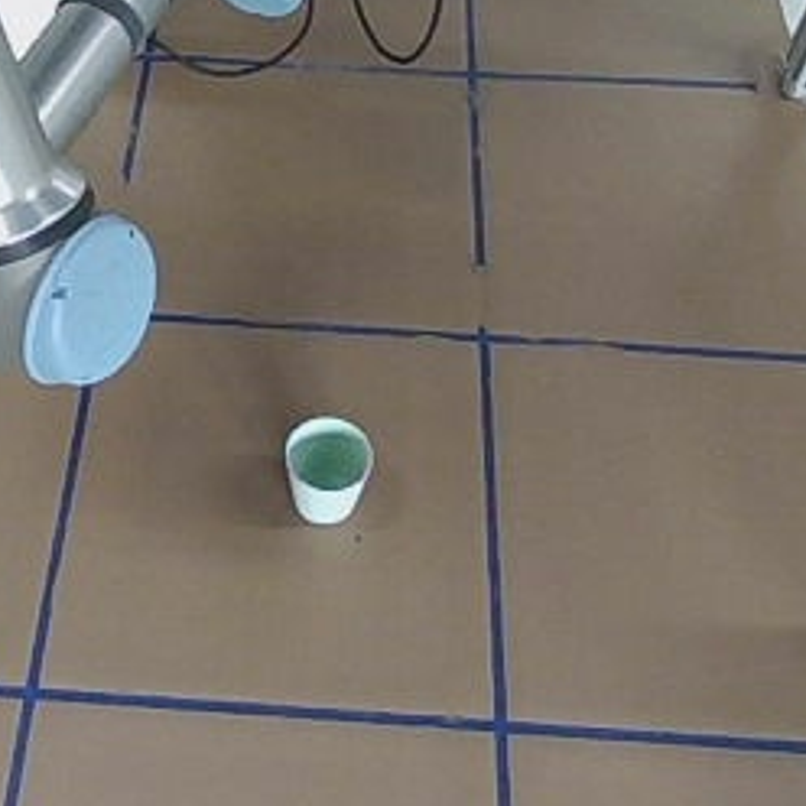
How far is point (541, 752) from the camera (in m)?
0.993
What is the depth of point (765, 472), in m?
1.150
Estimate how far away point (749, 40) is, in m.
1.501
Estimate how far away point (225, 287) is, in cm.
127.4
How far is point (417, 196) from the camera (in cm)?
135.1
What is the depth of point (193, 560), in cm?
109.1
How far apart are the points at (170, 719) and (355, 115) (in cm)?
74.7
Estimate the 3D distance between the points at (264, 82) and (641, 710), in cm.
83.1
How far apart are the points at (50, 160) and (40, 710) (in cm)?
48.9
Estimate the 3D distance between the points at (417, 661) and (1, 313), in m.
0.492
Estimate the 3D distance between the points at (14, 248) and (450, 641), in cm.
53.8
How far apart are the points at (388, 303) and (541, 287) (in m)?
0.165
